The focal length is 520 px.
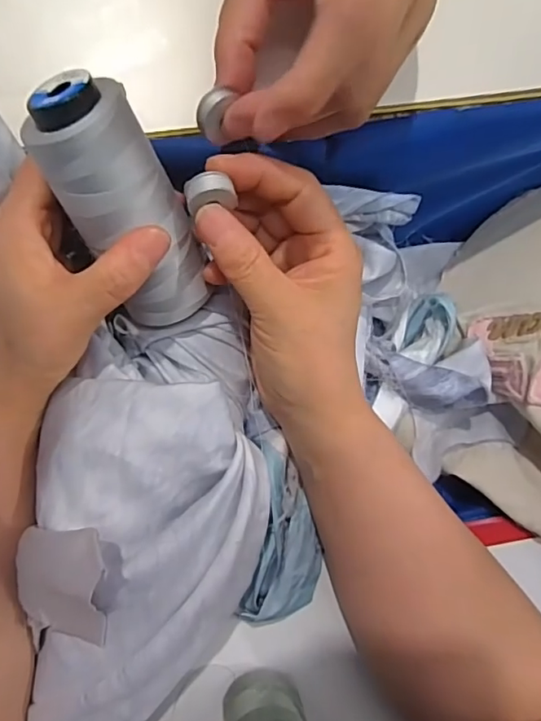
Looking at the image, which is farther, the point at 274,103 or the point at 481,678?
the point at 481,678

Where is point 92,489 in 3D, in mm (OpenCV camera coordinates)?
(-82, 60, 230)

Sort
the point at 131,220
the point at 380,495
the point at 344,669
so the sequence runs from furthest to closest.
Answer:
the point at 344,669
the point at 380,495
the point at 131,220

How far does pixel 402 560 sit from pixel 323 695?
138 millimetres

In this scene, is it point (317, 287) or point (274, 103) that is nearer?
point (274, 103)

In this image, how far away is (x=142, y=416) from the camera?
23.4 cm

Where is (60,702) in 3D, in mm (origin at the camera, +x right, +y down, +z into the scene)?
(-107, 175, 243)

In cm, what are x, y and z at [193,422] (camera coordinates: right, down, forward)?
(-3.5, 2.9, 23.3)

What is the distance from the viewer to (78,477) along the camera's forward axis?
0.232 metres

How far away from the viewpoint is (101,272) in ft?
0.710

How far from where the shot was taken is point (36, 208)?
0.229m

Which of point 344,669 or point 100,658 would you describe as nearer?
point 100,658

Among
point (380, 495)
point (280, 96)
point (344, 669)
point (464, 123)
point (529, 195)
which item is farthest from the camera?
point (529, 195)

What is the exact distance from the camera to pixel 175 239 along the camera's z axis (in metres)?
0.236

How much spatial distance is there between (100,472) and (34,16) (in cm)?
21.2

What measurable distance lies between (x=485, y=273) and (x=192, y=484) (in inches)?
9.28

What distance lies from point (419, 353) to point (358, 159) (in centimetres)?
12.1

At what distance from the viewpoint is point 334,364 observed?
0.242m

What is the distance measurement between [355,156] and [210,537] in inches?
7.73

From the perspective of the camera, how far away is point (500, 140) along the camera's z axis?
0.293m

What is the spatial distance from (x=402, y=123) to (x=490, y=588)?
0.768 feet

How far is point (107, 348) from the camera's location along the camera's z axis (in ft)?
0.870

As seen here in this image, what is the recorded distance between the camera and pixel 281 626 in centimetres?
31.6
